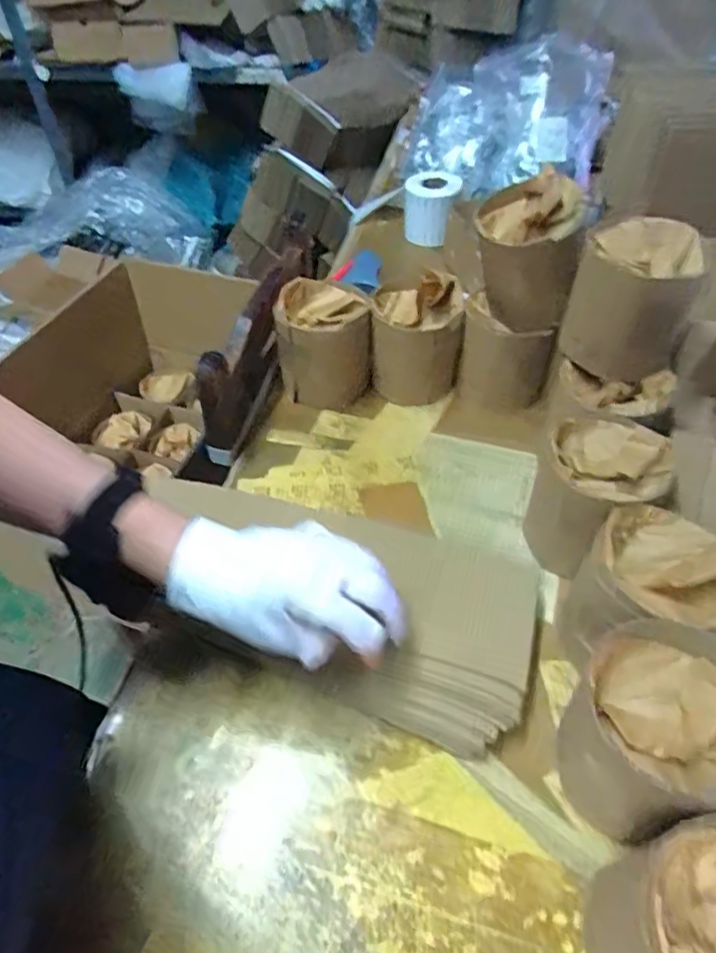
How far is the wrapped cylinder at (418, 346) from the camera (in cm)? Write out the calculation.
Edges: (426, 271), (426, 405)
True size ≈ 16.2 cm
Size in the image = 405 - 271 = 134 px
Focal length ≈ 600 px
Depth = focal length × true size / size in the image = 600 × 16.2 / 134 = 72.5 cm
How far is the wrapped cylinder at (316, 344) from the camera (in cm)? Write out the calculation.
Edges: (322, 280), (322, 410)
True size ≈ 15.6 cm
Size in the image = 410 - 280 = 130 px
Depth = focal length × true size / size in the image = 600 × 15.6 / 130 = 72.0 cm
